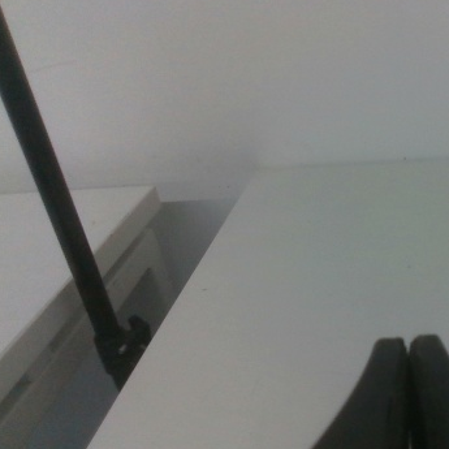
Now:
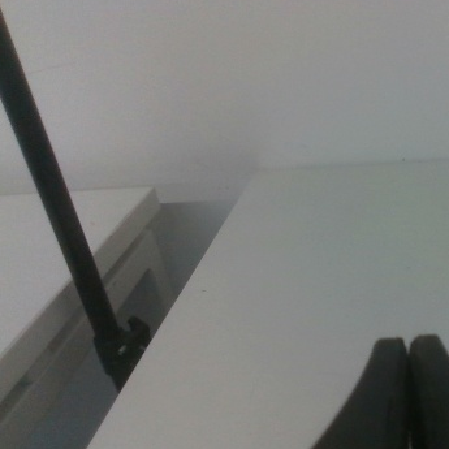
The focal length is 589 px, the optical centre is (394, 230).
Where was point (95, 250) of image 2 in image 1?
[96, 249]
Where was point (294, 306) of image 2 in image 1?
[295, 305]
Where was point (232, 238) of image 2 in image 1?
[232, 237]
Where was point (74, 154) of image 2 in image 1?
[75, 152]
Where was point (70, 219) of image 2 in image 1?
[71, 217]
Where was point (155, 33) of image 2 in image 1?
[156, 31]
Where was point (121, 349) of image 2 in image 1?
[122, 348]
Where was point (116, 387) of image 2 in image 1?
[116, 386]
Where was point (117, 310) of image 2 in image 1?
[118, 309]
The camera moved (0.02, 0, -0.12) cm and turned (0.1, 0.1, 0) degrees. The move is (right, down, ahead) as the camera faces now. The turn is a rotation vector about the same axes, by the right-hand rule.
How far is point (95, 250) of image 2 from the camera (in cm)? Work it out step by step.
Same point in image 1: (96, 249)
Lens distortion: small
Without the rotation = (96, 249) rotated by (-0.1, -0.1, 0) degrees = (95, 250)
Shift in x = 95 - 95 = 0 px, too small to triangulate
Depth ≈ 49.4 cm
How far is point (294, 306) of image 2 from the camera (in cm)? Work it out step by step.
Same point in image 1: (295, 305)
Lens distortion: small
Without the rotation = (295, 305) rotated by (-0.1, -0.1, 0) degrees = (294, 306)
Shift in x = 294 - 294 = 0 px, too small to triangulate
Depth ≈ 41.9 cm
